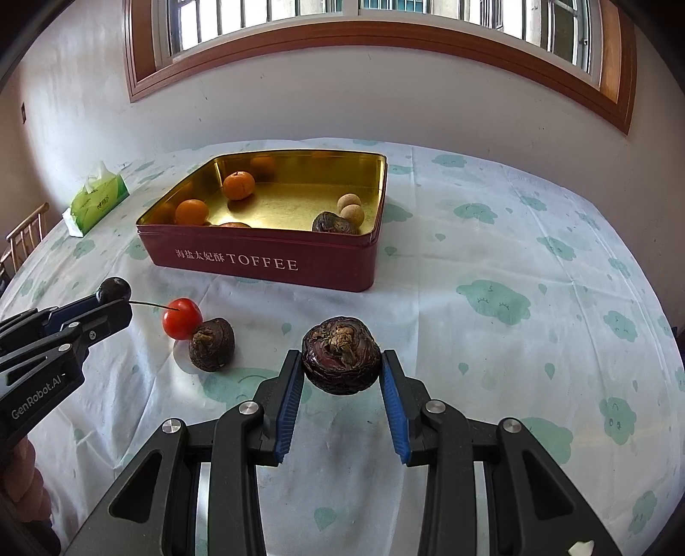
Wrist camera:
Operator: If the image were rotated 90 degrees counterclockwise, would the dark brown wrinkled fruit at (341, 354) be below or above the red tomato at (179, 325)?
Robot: above
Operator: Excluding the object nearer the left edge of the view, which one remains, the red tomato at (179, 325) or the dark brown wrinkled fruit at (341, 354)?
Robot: the dark brown wrinkled fruit
